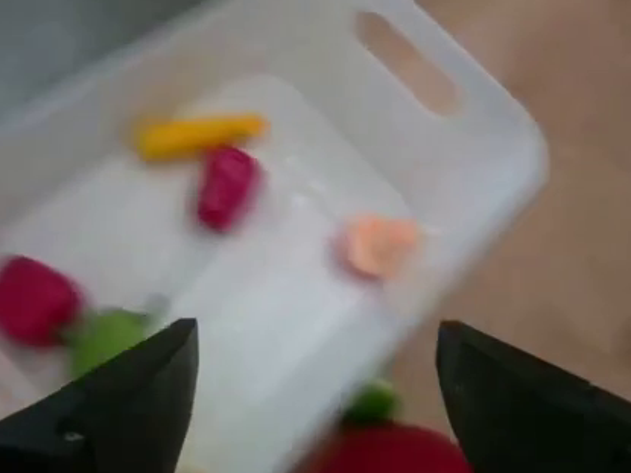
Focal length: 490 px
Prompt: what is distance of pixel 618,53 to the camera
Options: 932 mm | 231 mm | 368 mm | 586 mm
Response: 368 mm

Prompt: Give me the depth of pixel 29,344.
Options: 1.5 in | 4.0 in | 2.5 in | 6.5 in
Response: 6.5 in

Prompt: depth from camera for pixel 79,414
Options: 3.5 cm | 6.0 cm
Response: 6.0 cm

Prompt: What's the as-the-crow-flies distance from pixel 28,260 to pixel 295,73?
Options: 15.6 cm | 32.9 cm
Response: 15.6 cm

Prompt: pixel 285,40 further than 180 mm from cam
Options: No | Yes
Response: Yes

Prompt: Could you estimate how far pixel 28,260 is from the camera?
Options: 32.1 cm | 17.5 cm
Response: 17.5 cm

